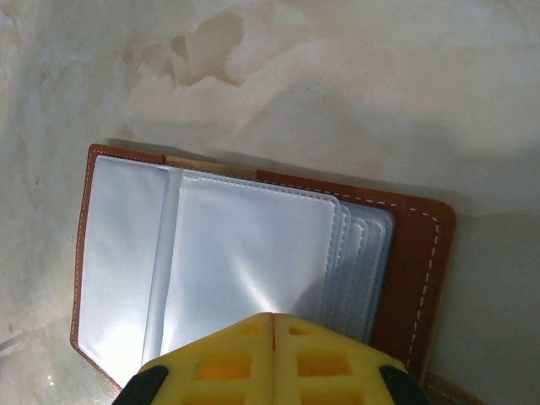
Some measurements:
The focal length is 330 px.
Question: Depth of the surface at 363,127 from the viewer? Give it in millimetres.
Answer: 90 mm

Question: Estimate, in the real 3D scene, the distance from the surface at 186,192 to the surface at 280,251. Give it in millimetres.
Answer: 43 mm

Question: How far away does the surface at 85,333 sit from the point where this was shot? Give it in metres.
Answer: 0.156 m

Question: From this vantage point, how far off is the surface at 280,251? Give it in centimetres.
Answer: 9.6 cm

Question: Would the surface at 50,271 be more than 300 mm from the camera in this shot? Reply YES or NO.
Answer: NO

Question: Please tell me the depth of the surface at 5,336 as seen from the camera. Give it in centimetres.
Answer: 23.3 cm

